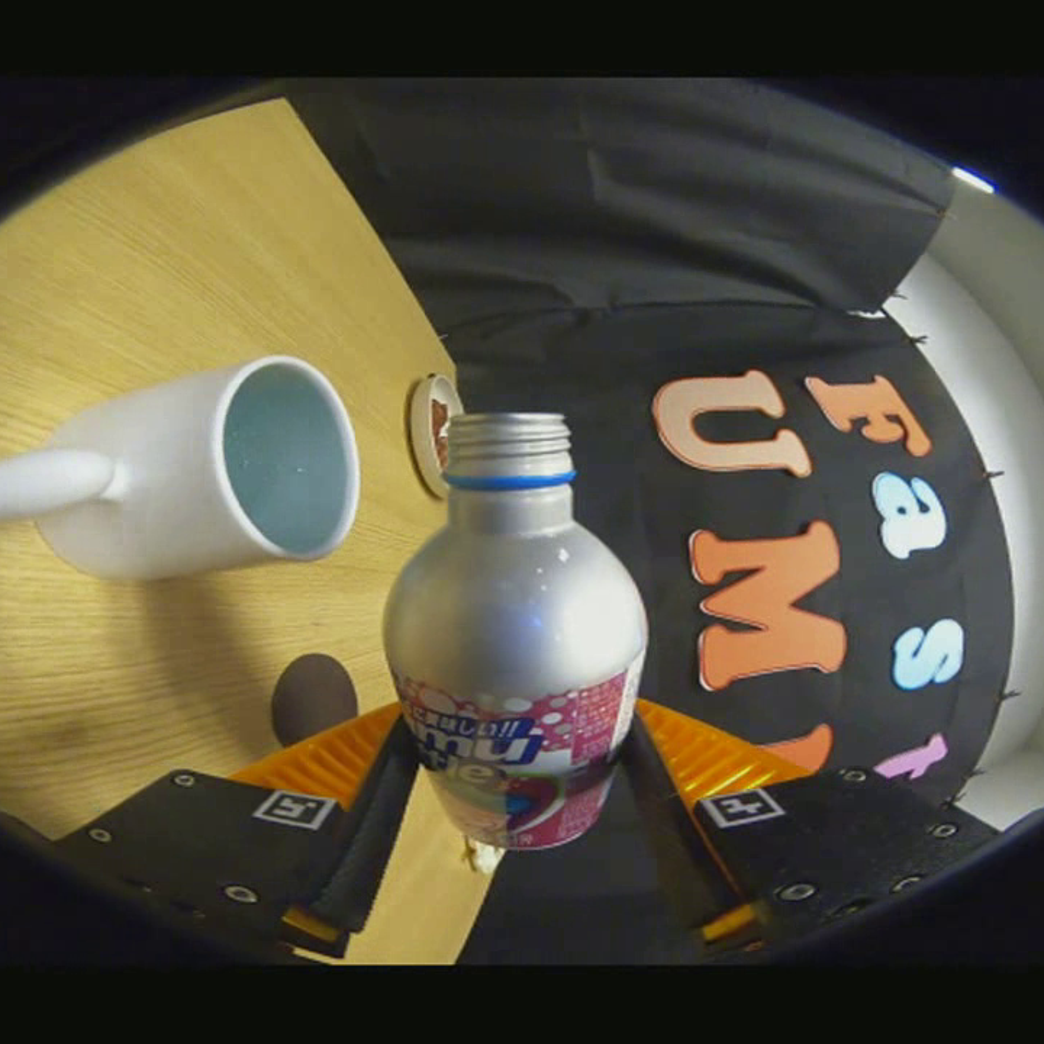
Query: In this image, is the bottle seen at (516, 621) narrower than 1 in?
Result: No.
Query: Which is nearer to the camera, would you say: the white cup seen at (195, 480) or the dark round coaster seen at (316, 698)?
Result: Looks like the white cup.
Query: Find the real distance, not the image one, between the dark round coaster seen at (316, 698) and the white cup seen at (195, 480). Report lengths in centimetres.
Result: Best guess: 21.9 cm.
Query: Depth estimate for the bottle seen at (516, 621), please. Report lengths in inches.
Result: 3.6 in, roughly.
